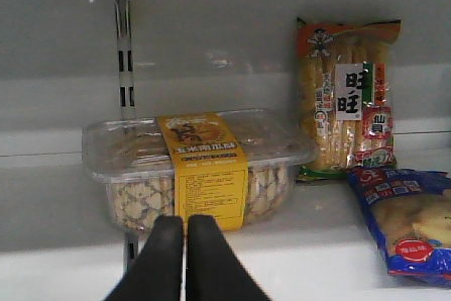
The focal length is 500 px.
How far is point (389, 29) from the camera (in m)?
0.637
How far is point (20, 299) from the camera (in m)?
0.438
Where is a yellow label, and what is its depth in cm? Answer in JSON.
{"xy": [207, 154], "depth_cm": 50.2}
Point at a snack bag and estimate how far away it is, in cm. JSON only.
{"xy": [345, 110], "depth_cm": 62.5}
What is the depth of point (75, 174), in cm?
66.3
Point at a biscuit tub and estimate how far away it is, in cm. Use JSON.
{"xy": [132, 173], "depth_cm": 47.7}
